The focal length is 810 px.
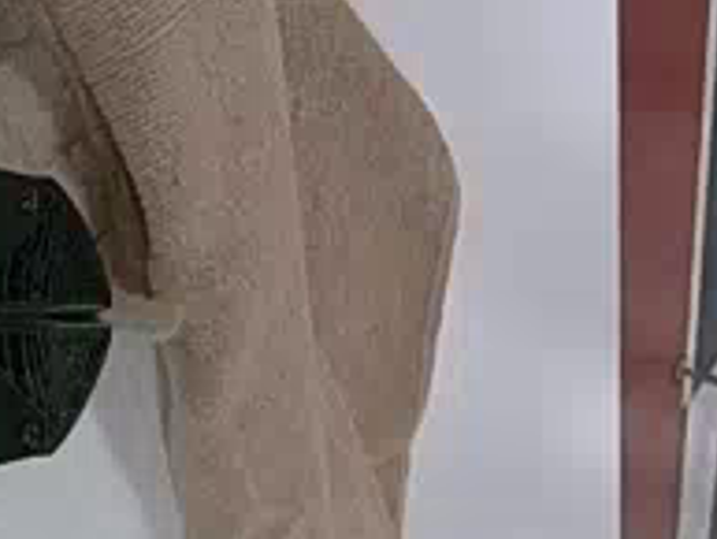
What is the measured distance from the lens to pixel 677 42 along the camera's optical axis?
8.688 feet

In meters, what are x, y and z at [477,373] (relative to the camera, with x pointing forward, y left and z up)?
(0.488, -0.073, -0.064)

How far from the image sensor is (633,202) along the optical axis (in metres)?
2.683

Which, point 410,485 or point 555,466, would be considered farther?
point 555,466

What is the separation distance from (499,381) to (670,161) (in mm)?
2620

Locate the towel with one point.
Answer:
(224,210)

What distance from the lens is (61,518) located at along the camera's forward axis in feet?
1.014

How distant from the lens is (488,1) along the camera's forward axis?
41.1 cm

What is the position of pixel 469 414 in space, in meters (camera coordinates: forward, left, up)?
(0.491, -0.069, -0.090)

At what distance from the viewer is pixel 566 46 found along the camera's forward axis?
0.473 metres

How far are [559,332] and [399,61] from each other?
0.260 metres

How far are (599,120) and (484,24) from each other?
14.5cm

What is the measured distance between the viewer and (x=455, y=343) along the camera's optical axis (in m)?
0.461

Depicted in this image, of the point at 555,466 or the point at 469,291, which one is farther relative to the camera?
the point at 555,466

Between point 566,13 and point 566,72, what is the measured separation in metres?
0.034

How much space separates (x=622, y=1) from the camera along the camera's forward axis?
2.287m

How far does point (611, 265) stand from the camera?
0.588m
